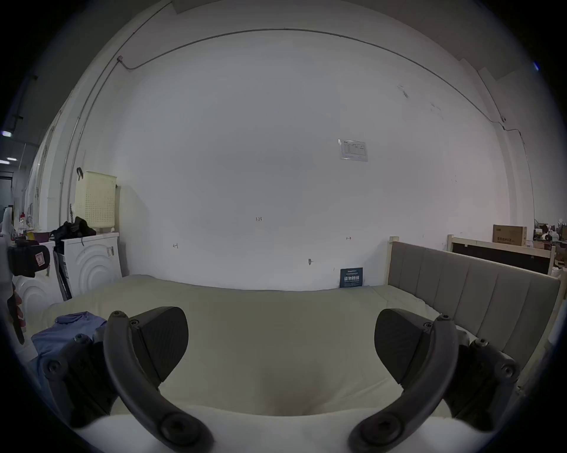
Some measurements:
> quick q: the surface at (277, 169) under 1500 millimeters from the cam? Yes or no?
yes
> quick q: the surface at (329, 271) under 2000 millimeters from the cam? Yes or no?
yes
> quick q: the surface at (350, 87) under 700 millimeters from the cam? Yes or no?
no
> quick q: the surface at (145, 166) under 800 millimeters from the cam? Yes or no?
no
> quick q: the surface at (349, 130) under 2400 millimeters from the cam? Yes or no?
yes
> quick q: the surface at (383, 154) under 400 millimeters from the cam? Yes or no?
no
